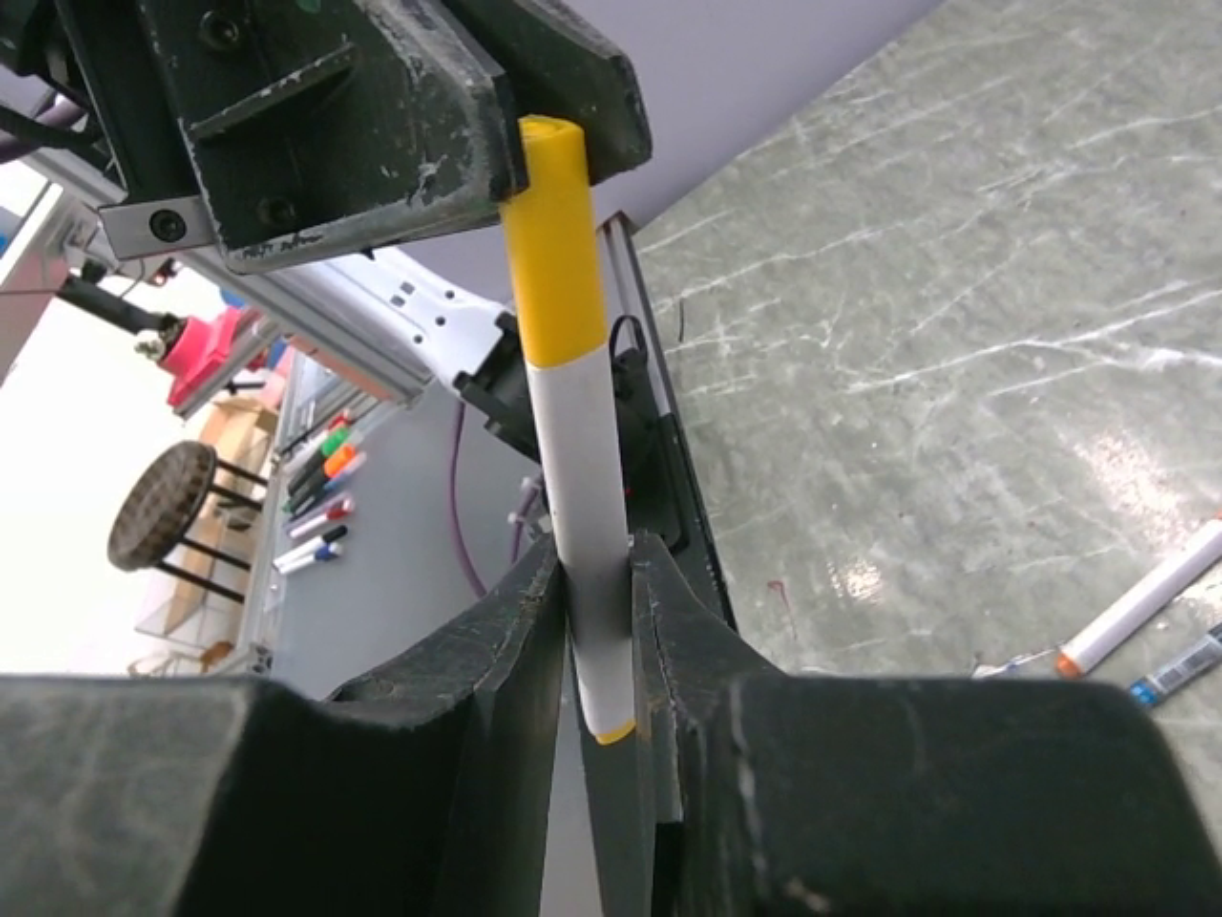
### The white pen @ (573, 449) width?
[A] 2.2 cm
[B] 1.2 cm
[B]

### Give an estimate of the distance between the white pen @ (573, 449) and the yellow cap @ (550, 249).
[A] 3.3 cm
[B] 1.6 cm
[A]

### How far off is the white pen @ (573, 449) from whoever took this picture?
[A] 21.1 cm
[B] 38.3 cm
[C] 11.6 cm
[C]

